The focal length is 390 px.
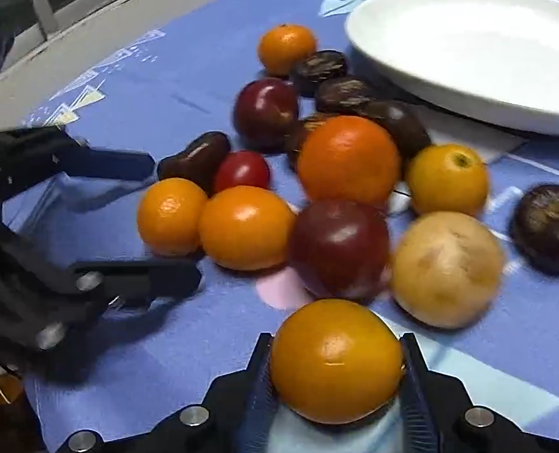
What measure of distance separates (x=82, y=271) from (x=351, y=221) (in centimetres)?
9.8

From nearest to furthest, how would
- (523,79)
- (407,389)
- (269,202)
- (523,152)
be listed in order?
(407,389)
(269,202)
(523,152)
(523,79)

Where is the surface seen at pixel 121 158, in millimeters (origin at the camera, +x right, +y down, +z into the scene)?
(-92, -40, 208)

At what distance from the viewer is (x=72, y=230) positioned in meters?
0.22

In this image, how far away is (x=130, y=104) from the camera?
1.070 feet

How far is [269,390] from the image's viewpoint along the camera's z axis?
4.29 inches

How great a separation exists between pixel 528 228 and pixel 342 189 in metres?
0.08

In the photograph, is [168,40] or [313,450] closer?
[313,450]

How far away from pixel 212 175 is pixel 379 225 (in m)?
0.10

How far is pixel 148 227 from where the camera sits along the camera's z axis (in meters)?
0.17

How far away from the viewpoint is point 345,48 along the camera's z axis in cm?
30.4

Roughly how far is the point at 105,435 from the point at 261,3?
1.740 feet

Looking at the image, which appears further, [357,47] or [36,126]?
[357,47]

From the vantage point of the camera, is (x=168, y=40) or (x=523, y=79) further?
(x=168, y=40)

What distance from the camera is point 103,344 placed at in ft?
0.51

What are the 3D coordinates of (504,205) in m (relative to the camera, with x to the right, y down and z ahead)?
(0.104, -0.011, 0.158)

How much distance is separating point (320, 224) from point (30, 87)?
1.31 m

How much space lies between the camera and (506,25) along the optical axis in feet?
0.92

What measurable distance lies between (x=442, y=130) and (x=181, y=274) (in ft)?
0.53

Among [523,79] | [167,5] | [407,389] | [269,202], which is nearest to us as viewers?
[407,389]

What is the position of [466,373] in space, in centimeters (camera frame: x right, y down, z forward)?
(6.3, 5.0, 11.3)

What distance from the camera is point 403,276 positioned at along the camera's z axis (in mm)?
122

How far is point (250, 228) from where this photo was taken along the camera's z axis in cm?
15.0
